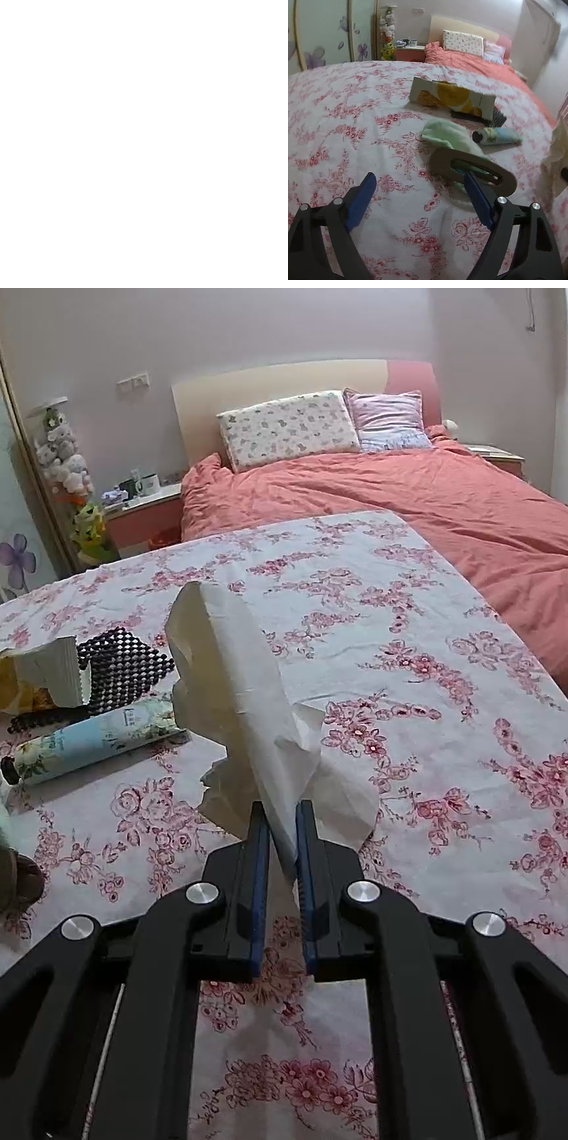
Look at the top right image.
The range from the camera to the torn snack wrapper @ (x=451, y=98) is 8.2 inches.
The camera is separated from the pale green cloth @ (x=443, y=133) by 6.5 inches.
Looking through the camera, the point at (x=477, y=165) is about 5.2 inches away.
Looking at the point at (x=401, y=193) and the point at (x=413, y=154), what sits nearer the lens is the point at (x=401, y=193).
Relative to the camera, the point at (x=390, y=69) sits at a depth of 12.5 inches.
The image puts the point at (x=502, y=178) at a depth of 4.9 inches.
